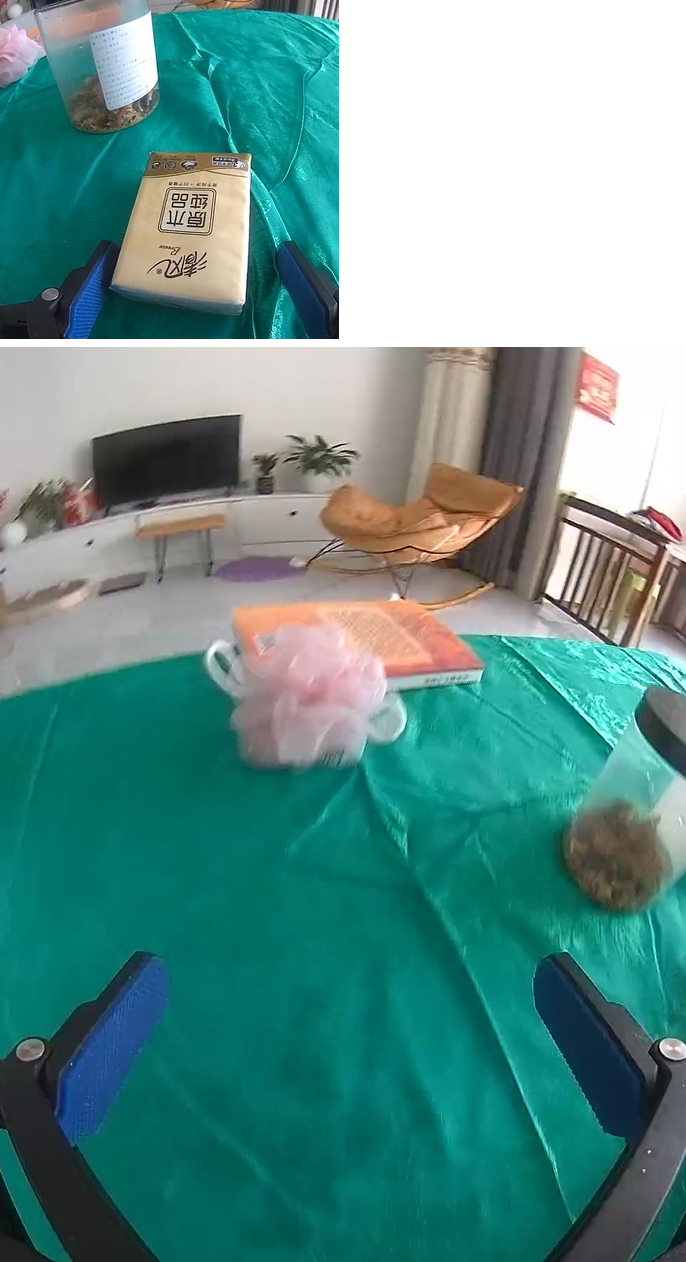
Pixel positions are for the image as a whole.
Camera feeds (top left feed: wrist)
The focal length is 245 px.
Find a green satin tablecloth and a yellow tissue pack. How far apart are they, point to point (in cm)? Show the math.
Green satin tablecloth: pixel (336, 124), depth ≈ 18.0 cm
Yellow tissue pack: pixel (186, 234), depth ≈ 9.9 cm
Difference across the image ≈ 14.3 cm
Depth difference = 18.0 - 9.9 = 8.1 cm
Total distance = √(difference across the image² + depth difference²) = √(14.3² + 8.1²) = 16.4 cm
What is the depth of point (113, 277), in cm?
9.2
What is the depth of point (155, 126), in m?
0.18
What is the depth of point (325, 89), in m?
0.21
